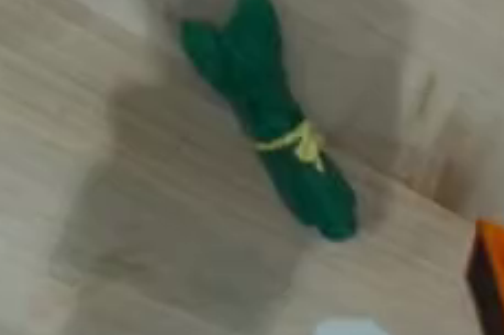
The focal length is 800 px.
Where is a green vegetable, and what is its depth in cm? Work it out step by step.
Location: (271, 106)
Edges: (225, 23), (358, 226)
Apparent size = √((358 − 225)² + (226 − 23)²) = 243 px
Actual size ≈ 9.6 cm
Distance from the camera = focal length × actual size / apparent size = 800 × 9.6 / 243 = 31.6 cm
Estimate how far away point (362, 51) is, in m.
0.32
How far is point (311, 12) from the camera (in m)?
0.31
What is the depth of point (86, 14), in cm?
29.0
